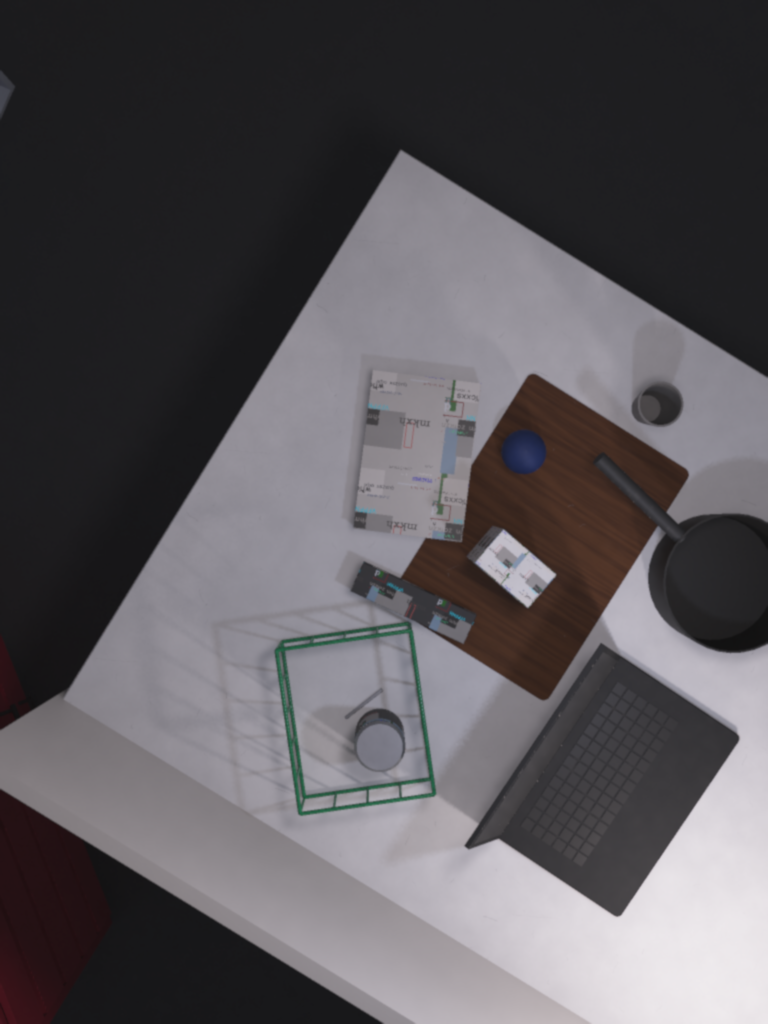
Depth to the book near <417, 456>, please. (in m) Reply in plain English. Depth: 1.83 meters.
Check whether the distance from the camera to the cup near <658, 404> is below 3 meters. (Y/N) Y
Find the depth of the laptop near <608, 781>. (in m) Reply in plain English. The laptop near <608, 781> sits about 1.86 meters away.
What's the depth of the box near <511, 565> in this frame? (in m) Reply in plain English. Maybe 1.70 meters.
